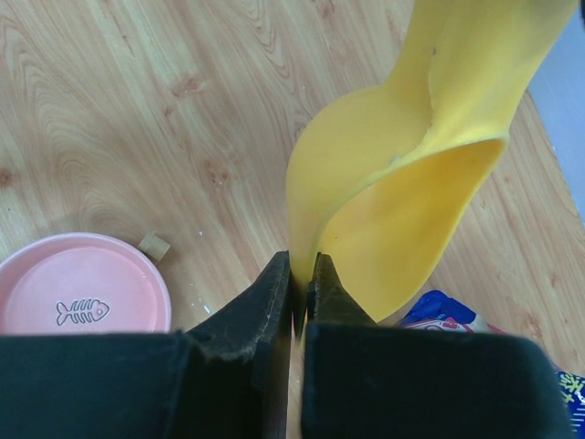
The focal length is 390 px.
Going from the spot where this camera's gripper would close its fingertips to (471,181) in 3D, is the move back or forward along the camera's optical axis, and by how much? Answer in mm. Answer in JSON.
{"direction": "back", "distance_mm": 39}

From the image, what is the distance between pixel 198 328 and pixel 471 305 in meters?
0.45

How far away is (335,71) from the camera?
425 millimetres

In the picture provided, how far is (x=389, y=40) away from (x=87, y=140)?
0.34 meters

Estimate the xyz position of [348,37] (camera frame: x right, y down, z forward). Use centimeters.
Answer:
(6.3, -20.4, 43.3)

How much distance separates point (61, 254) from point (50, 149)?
0.312ft

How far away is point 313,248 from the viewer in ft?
0.34

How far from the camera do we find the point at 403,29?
17.95 inches

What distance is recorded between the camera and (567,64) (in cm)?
45.5

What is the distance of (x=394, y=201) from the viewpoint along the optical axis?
0.446 feet

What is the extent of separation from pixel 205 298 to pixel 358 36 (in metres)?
0.33

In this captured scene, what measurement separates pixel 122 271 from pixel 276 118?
20.4cm

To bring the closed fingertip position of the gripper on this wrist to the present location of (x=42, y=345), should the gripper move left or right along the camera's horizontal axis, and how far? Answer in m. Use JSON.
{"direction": "left", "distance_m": 0.024}

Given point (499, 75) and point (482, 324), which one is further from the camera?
point (482, 324)

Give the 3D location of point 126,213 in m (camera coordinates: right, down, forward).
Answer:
(-0.146, -0.005, 0.354)

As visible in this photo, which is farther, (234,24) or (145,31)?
(234,24)

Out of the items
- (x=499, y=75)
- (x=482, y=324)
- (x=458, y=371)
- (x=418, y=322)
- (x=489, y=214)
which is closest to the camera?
(x=458, y=371)

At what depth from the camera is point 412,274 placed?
0.15 m

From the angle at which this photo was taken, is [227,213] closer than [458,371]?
No

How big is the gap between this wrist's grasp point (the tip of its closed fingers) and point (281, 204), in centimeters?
24.9

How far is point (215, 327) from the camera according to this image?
0.272ft

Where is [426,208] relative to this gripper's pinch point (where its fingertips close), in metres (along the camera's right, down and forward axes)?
(0.043, -0.021, -0.020)

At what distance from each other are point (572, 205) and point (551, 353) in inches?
7.97

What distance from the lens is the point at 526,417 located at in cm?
2.9

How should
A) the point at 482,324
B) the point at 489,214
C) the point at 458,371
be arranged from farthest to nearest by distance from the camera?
the point at 489,214
the point at 482,324
the point at 458,371

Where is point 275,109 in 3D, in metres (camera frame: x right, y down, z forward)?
(-0.017, -0.113, 0.402)

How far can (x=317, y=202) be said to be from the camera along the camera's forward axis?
0.10m
